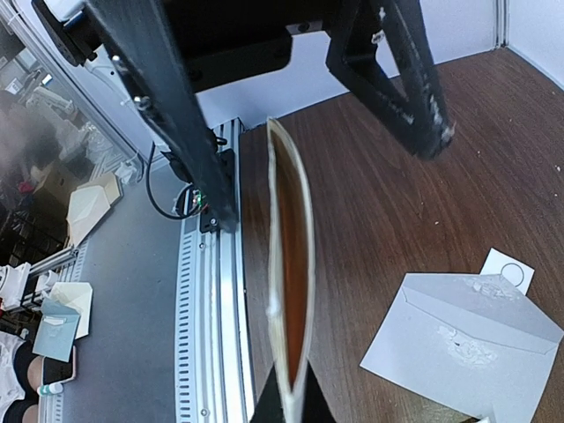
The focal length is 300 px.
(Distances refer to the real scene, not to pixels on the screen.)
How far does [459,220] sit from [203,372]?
0.412m

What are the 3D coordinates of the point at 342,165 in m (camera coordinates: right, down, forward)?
(0.094, -0.074, 0.493)

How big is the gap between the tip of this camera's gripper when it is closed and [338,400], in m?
0.267

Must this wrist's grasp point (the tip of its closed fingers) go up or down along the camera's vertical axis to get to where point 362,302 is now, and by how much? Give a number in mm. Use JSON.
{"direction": "down", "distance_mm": 61}

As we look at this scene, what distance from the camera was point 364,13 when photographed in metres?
0.093

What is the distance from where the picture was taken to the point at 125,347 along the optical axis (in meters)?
0.437

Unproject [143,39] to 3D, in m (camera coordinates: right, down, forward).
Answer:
(-0.034, -0.041, 0.058)

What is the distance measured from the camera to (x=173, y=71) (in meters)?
0.060

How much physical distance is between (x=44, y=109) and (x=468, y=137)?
1444 mm

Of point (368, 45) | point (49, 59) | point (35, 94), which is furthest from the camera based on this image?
point (35, 94)

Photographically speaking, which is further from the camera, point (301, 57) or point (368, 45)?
point (301, 57)

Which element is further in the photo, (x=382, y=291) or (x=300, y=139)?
(x=300, y=139)

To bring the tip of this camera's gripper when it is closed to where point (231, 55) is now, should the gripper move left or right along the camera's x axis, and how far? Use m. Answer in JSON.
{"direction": "left", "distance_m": 0.024}

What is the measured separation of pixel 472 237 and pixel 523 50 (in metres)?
0.549

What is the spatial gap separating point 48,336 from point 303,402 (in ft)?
2.523

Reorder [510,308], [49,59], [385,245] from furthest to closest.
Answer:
1. [49,59]
2. [385,245]
3. [510,308]

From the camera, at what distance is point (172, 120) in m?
0.062

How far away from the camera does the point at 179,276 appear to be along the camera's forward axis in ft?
1.587

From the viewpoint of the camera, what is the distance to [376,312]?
339 mm

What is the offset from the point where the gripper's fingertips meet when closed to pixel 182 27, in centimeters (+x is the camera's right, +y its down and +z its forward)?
(-4.2, -12.6, 0.6)

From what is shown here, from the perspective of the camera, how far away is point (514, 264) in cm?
29.5

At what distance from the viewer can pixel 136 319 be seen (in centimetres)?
46.3

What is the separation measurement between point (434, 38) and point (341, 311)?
629 millimetres

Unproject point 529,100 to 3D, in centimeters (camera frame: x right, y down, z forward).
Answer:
(46.7, -21.0, 41.5)

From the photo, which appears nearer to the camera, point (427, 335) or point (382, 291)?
point (427, 335)

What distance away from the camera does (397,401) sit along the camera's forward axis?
0.882ft

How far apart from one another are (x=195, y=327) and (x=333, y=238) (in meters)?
0.247
